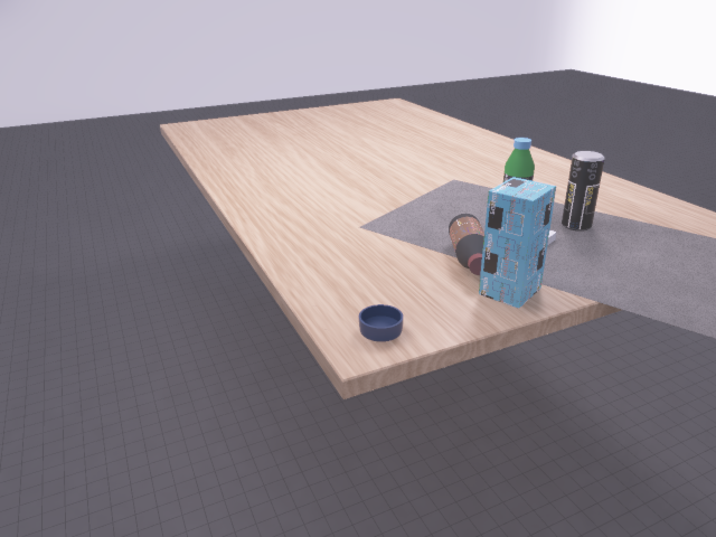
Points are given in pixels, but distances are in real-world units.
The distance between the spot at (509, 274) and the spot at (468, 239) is 11 centimetres.
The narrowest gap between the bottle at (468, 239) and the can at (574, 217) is 18 centimetres.
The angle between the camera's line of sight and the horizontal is 27°.
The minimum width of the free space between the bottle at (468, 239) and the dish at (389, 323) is 16 centimetres.
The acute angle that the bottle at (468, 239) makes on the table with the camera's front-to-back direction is 1°.
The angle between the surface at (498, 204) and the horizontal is 90°.
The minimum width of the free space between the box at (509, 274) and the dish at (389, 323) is 14 centimetres.
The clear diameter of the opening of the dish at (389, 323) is 5 centimetres.
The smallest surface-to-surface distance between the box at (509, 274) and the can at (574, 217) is 23 centimetres.
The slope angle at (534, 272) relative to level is 90°.
